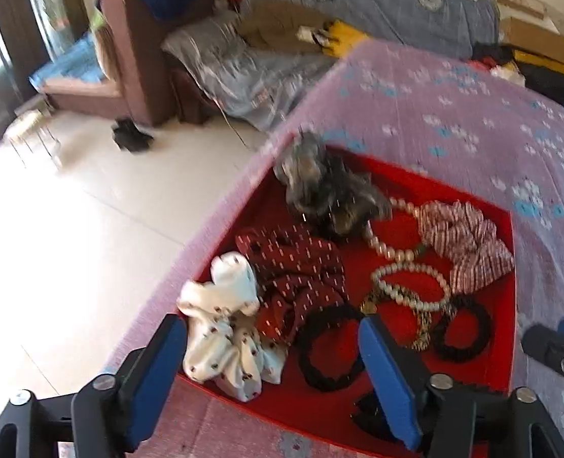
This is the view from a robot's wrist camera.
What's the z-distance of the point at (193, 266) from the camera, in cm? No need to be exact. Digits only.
25
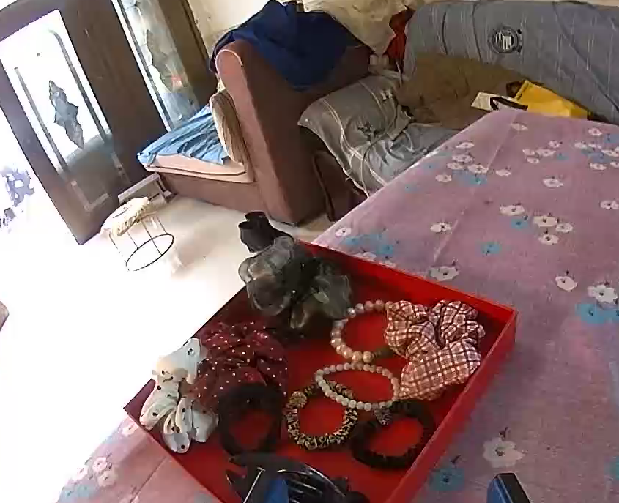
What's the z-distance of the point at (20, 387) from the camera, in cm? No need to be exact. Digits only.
200
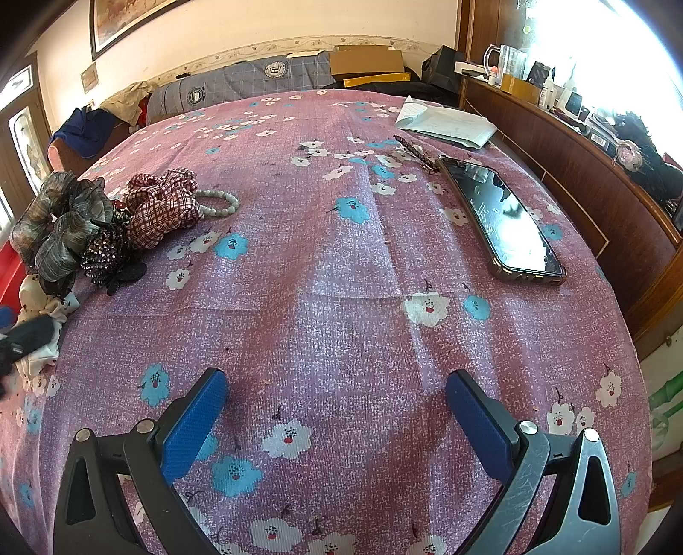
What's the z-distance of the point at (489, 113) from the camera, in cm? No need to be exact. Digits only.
52
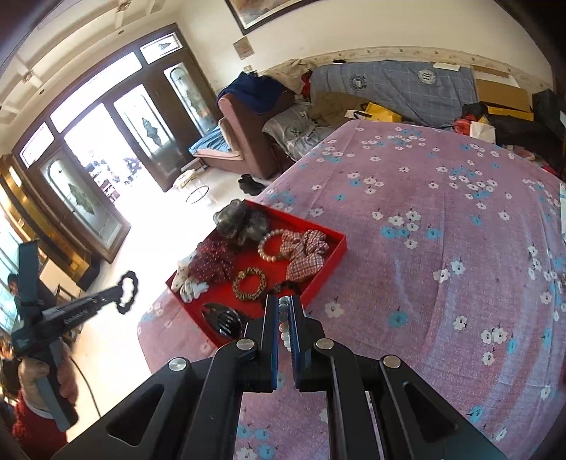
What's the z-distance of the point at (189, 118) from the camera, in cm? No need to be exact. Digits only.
289
